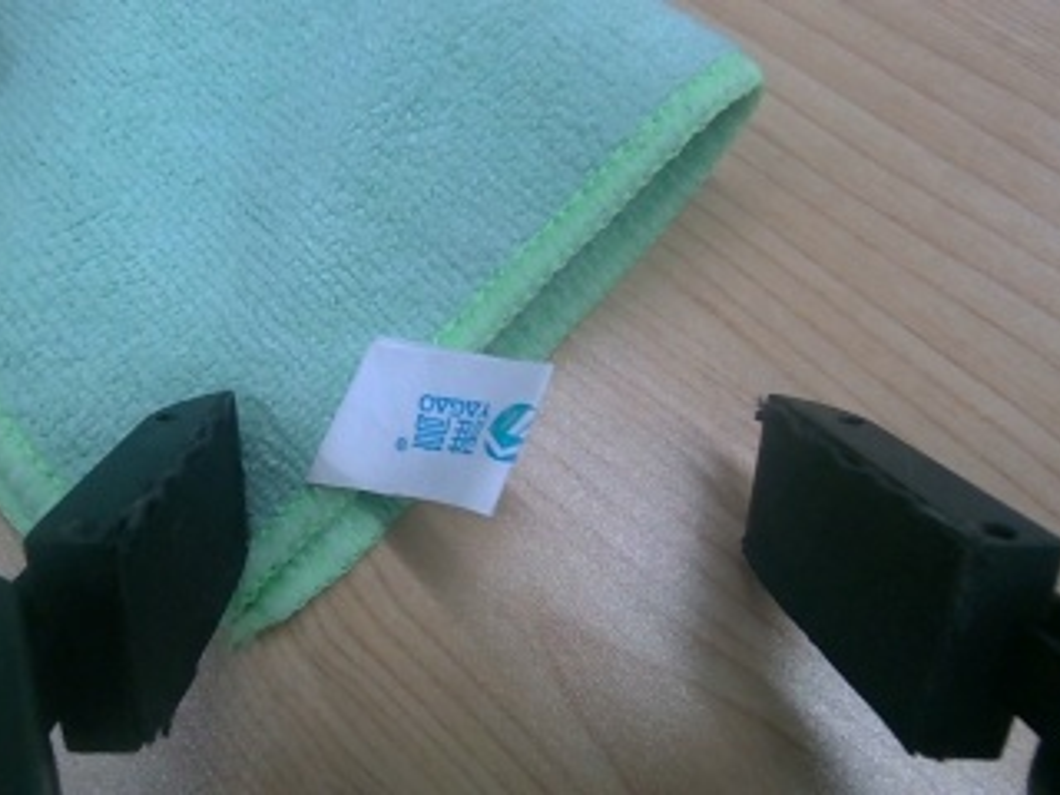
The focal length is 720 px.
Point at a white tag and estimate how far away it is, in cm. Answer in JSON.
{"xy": [428, 428], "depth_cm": 9.9}
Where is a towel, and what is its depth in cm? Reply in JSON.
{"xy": [207, 190], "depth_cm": 10.3}
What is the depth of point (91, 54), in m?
0.12
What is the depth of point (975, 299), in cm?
11.7
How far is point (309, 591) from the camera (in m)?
0.10
